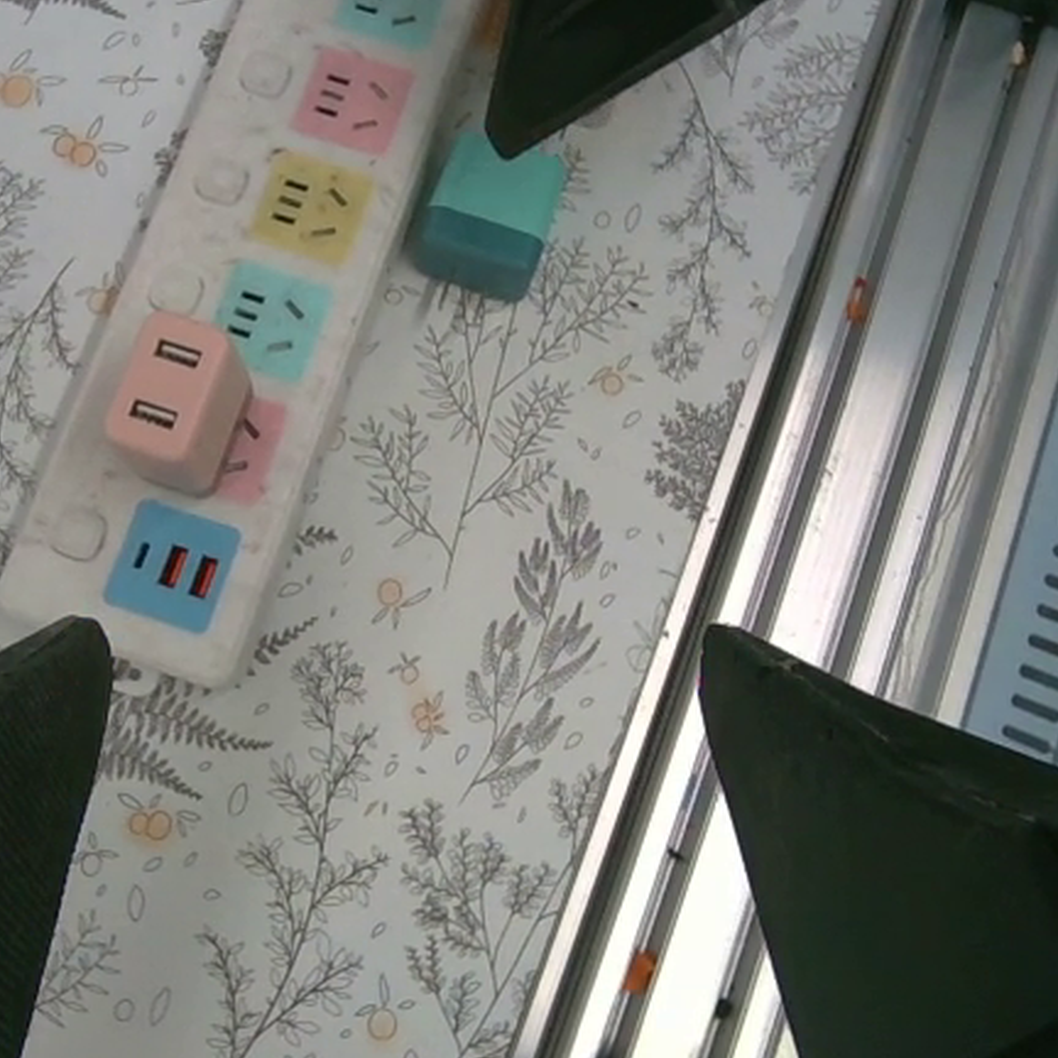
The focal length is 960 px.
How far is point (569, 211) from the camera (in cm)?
35.0
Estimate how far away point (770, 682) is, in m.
0.119
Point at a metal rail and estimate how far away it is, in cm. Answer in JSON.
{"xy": [892, 422], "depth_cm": 33.8}
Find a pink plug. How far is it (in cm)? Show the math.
Pixel: (172, 393)
Endpoints: (122, 379), (236, 425)
Size in the image = √((236 − 122)² + (425 − 379)²) = 123 px
True size ≈ 3.6 cm
Depth = focal length × true size / size in the image = 960 × 3.6 / 123 = 28.1 cm
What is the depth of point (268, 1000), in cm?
30.0
